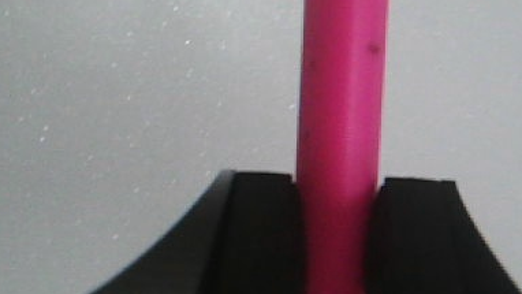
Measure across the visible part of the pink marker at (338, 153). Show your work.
True size ≈ 1.4 cm
Opposite edges: (296, 151), (378, 155)
Size in pixels = √((378 - 296)² + (155 - 151)²) = 82 px
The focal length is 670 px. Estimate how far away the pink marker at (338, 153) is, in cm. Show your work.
Distance = focal length · true size / size in pixels = 670 · 1.4 / 82 = 11.4 cm
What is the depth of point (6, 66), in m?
0.206
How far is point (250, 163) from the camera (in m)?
0.209
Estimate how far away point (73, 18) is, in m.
0.210
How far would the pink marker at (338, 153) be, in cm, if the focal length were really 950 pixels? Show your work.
Distance = focal length · true size / size in pixels = 950 · 1.4 / 82 = 16.2 cm
